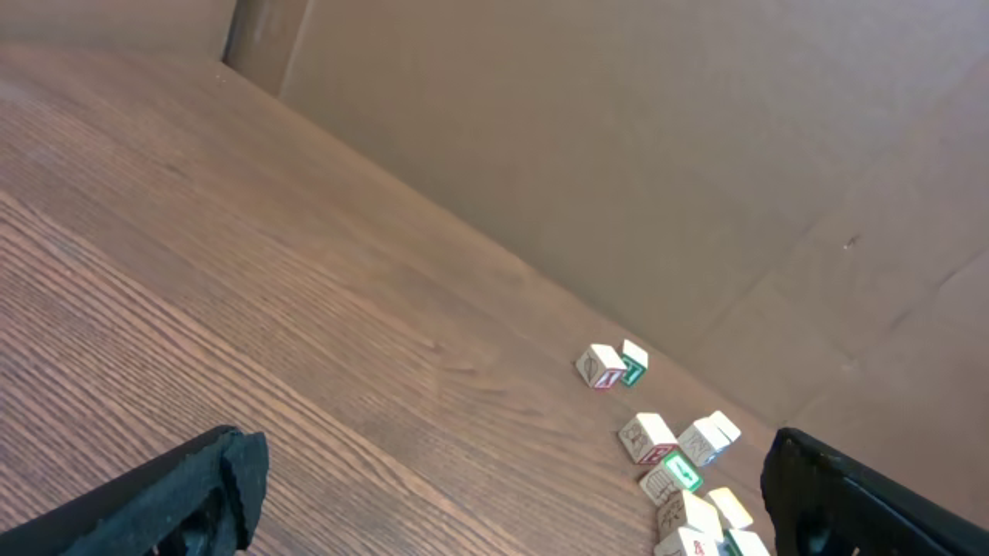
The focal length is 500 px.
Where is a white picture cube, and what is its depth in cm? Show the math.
Pixel: (603, 369)
Opposite edges: (586, 351), (615, 381)
Span in pixels = √((615 − 586)² + (381 − 351)²) = 42 px
Real span ≈ 3.9 cm
Distance = focal length × real span / span in pixels = 500 × 3.9 / 42 = 46.4 cm
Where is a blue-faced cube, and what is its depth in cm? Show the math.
Pixel: (634, 354)
Opposite edges: (635, 343), (635, 383)
Span in pixels = 383 − 343 = 40 px
Real span ≈ 4.1 cm
Distance = focal length × real span / span in pixels = 500 × 4.1 / 40 = 51.2 cm
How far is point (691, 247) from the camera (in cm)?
58.7
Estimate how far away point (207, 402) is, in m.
0.265
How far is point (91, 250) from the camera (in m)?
0.305
